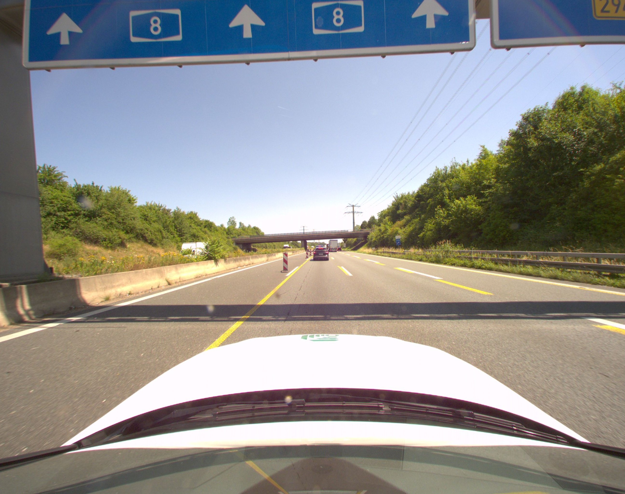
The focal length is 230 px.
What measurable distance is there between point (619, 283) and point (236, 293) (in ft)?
44.1

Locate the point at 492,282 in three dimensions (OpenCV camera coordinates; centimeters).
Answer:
(718, 148, 954)

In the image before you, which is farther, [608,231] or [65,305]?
[608,231]

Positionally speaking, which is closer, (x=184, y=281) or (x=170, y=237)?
(x=184, y=281)

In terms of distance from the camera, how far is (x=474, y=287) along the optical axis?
27.7 ft

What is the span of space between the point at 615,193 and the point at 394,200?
2027 inches

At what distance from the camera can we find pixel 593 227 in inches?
545

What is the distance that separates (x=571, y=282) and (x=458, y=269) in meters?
5.70

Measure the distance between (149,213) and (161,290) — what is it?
53.6 meters

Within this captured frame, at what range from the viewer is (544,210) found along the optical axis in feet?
57.2

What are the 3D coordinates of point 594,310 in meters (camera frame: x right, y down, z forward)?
(6.34, 1.45, 5.35)

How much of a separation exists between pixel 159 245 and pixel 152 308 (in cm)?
5022

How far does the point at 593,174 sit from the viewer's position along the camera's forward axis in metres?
14.3

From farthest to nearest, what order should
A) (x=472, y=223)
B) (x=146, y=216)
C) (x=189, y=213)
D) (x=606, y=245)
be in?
1. (x=189, y=213)
2. (x=146, y=216)
3. (x=472, y=223)
4. (x=606, y=245)

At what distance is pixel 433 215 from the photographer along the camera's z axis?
3616 cm

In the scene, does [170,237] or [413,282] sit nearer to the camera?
[413,282]

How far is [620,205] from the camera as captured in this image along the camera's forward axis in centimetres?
1237

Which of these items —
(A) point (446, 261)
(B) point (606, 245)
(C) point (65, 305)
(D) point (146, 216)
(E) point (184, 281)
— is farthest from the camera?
(D) point (146, 216)

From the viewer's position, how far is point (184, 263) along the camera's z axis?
462 inches

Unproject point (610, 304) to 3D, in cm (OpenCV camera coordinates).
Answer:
(731, 145, 582)

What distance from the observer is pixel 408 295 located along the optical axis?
7.19 metres

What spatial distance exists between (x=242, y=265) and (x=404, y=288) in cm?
1420

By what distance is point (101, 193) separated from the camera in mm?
38935
